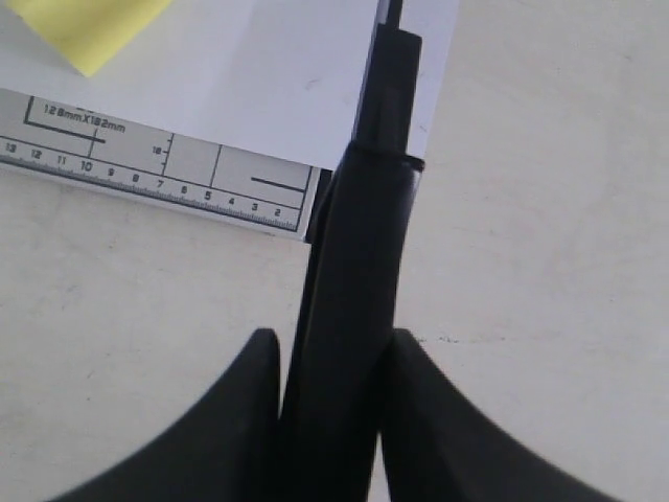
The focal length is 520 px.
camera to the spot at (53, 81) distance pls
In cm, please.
21.6 centimetres

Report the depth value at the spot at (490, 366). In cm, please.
26.7 centimetres

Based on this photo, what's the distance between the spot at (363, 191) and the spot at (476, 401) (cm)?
18.3 centimetres

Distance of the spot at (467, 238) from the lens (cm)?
26.8 centimetres

